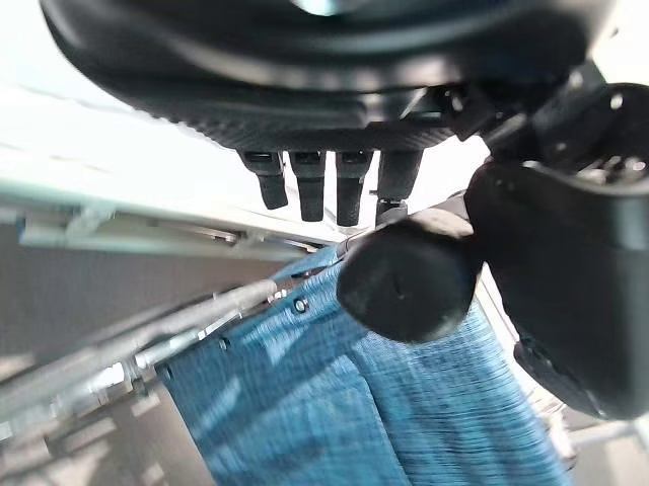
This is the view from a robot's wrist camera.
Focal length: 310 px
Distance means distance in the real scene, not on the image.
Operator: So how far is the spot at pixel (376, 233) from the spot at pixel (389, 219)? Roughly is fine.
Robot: Straight line: 57 mm.
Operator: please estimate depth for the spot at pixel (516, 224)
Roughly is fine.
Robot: Estimated at 62 mm.
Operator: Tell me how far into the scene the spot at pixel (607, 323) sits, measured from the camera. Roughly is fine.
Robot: That's 69 mm.
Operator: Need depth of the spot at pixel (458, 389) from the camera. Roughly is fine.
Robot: 231 mm.
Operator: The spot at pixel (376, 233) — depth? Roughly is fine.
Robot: The camera is 80 mm from the spot at pixel (376, 233).
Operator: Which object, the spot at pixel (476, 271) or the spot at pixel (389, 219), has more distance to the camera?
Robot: The spot at pixel (389, 219) is further.
